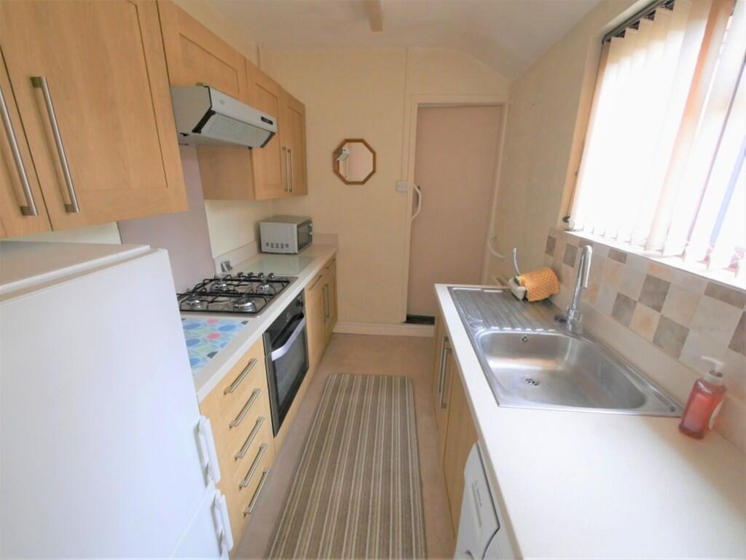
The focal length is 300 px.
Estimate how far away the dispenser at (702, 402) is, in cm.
70.7
